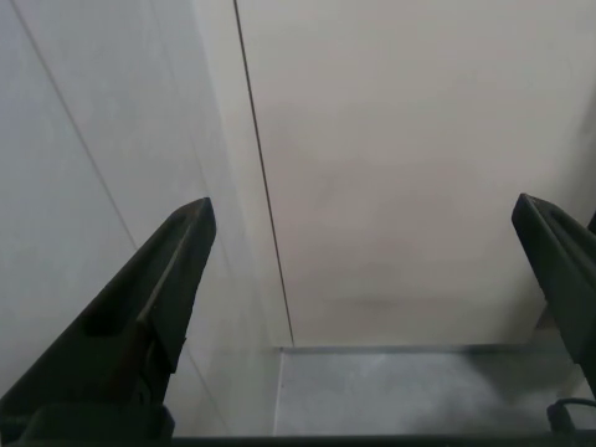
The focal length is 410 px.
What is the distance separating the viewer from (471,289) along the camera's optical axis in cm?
63.3

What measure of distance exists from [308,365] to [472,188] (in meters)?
0.44

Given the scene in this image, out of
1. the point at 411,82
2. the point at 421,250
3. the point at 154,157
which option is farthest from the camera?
the point at 421,250

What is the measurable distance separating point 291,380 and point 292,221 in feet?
1.09

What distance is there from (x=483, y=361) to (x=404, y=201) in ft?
1.35

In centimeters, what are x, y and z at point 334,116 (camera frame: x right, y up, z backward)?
(4.3, 12.2, -45.7)

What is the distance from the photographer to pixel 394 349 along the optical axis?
2.464 feet

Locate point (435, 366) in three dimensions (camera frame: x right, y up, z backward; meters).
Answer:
(0.257, -0.269, -0.725)

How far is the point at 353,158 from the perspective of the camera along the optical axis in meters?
0.49

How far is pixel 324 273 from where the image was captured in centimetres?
62.7

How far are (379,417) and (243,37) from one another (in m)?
0.61

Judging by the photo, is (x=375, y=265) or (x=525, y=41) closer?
(x=525, y=41)

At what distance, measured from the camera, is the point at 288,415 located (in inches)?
27.11

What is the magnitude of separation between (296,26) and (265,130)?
0.12 m

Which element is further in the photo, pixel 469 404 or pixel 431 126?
pixel 469 404

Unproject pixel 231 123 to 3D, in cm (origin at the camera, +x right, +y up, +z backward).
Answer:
(-7.5, 11.4, -47.2)

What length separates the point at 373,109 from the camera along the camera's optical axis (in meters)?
0.45

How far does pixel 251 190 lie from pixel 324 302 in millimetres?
247

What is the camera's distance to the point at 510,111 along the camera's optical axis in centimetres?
43.6

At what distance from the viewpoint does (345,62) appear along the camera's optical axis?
41.8cm

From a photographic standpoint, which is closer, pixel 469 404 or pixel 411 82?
pixel 411 82

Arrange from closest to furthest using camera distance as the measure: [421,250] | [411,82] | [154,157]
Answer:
[154,157] < [411,82] < [421,250]

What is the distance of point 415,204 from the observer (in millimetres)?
529
